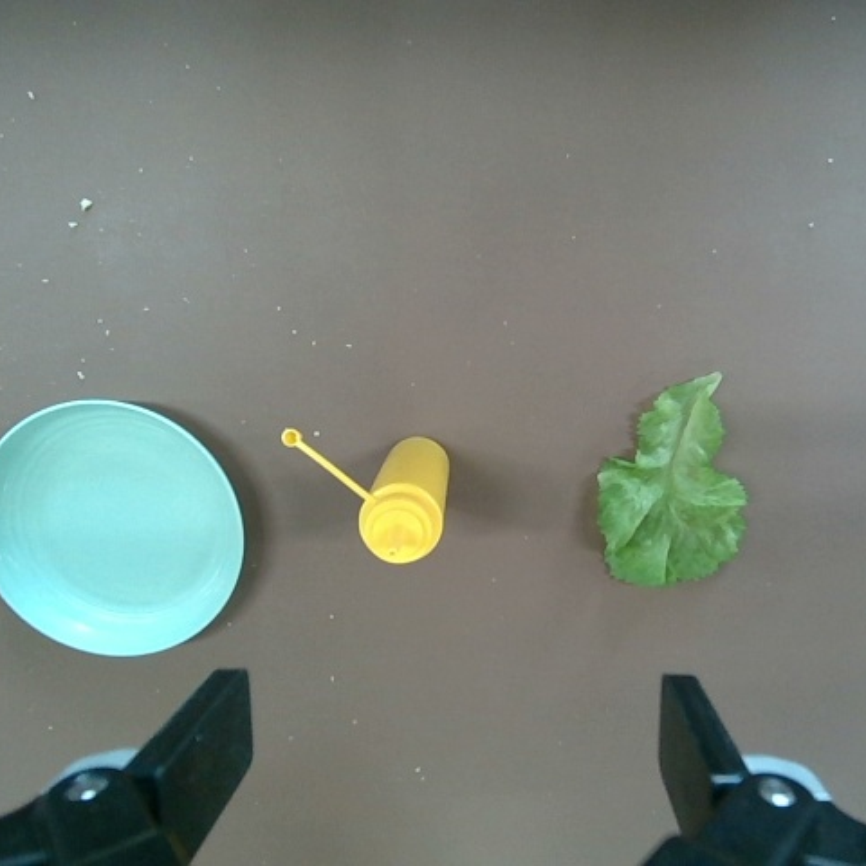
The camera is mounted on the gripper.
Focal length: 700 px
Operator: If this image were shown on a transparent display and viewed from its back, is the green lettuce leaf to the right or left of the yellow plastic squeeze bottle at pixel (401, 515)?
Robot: left
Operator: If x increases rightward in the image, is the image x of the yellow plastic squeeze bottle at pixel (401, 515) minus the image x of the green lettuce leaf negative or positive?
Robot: negative
